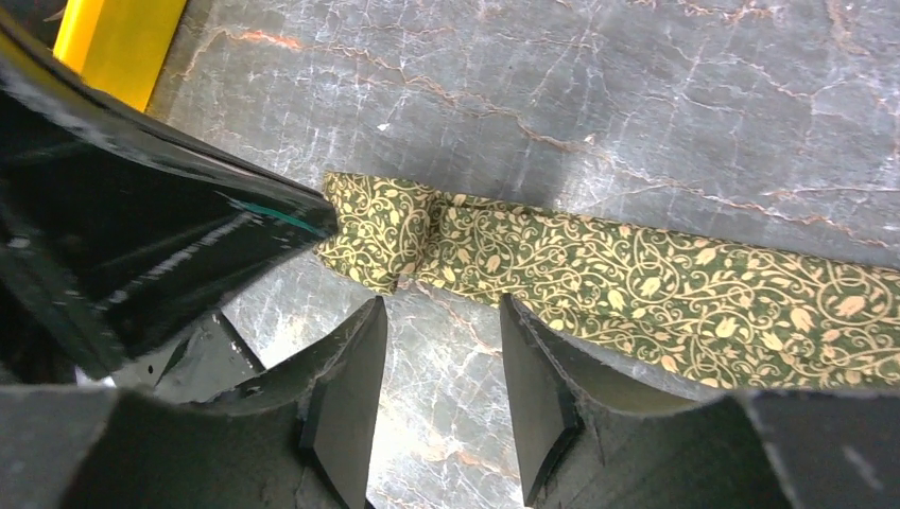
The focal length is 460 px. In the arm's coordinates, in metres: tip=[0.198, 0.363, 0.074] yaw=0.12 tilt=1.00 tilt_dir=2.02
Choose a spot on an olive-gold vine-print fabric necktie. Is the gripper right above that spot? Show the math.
Olive-gold vine-print fabric necktie: pixel (745, 315)
Spot straight below the gripper: (508, 297)
Error right in the image ≈ 0.089 m
Error up in the image ≈ -0.003 m
Image right, in the arm's axes = (cos(yaw), sin(yaw)) = (cos(0.12), sin(0.12)) = (0.993, 0.120)
Image up, in the arm's axes = (-sin(yaw), cos(yaw)) = (-0.120, 0.993)
Move = error right * image right + error up * image up = 0.089 * (0.993, 0.120) + (-0.003) * (-0.120, 0.993) = (0.089, 0.008) m
Goal = tip + move = (0.198, 0.363) + (0.089, 0.008) = (0.287, 0.371) m
Length of the move = sqrt(0.089^2 + 0.008^2) = 0.089 m
Lined up (within 0.02 m)? 0.089 >= 0.02, so no
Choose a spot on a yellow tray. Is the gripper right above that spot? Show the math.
Yellow tray: pixel (114, 39)
Spot straight below the gripper: (508, 297)
Error right in the image ≈ -0.247 m
Error up in the image ≈ 0.157 m
Image right, in the arm's axes = (cos(yaw), sin(yaw)) = (cos(0.12), sin(0.12)) = (0.993, 0.120)
Image up, in the arm's axes = (-sin(yaw), cos(yaw)) = (-0.120, 0.993)
Move = error right * image right + error up * image up = -0.247 * (0.993, 0.120) + 0.157 * (-0.120, 0.993) = (-0.264, 0.126) m
Goal = tip + move = (0.198, 0.363) + (-0.264, 0.126) = (-0.066, 0.489) m
Length of the move = sqrt((-0.264)^2 + 0.126^2) = 0.293 m
Lined up (within 0.02 m)? 0.293 >= 0.02, so no
